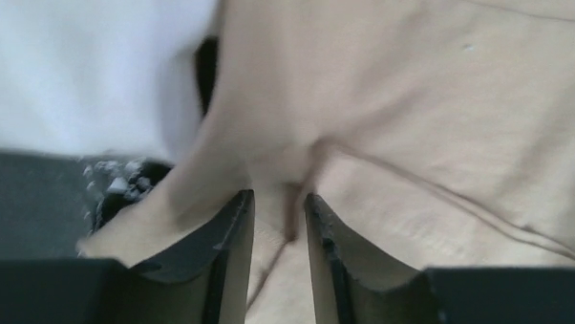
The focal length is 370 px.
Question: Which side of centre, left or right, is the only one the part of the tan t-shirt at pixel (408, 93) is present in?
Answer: right

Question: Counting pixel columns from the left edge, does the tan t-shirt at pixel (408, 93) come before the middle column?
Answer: no

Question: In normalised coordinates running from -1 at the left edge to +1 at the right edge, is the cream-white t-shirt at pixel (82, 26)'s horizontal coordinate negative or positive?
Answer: negative

